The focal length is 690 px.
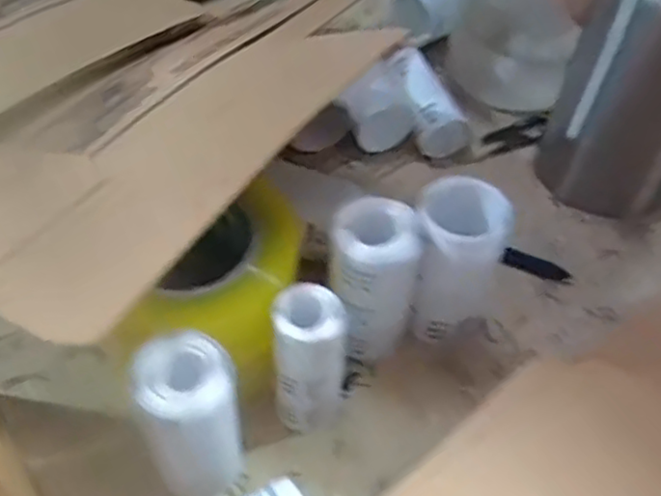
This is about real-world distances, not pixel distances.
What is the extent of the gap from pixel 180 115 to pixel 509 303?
0.812 ft

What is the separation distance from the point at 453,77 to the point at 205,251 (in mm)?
336

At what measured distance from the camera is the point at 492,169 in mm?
529

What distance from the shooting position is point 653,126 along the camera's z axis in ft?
1.57

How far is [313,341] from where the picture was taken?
0.33 m

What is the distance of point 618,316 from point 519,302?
2.34 inches

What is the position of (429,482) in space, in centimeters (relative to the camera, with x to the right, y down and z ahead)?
(4.6, 11.1, 33.1)

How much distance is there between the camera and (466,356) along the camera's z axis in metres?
0.43

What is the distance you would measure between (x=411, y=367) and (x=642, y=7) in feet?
0.82

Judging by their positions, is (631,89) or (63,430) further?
(631,89)

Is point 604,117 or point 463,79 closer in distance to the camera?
point 604,117

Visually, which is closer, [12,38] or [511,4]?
[511,4]

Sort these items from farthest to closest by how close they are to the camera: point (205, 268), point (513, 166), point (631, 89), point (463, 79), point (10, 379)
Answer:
point (463, 79)
point (513, 166)
point (631, 89)
point (10, 379)
point (205, 268)

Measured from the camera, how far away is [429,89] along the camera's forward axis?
0.56 meters

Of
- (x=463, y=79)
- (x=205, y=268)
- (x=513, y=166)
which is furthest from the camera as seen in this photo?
(x=463, y=79)

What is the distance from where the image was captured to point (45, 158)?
0.46m

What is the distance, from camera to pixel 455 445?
0.34 metres

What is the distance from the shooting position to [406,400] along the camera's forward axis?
0.41 metres

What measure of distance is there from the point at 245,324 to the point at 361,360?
8.0cm

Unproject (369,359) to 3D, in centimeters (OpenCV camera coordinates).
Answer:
(2.3, 6.8, 42.4)

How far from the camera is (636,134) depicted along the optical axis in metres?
0.49

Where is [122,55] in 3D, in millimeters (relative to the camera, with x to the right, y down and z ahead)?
(-187, -173, 605)

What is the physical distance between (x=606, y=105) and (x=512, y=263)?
11.9 cm
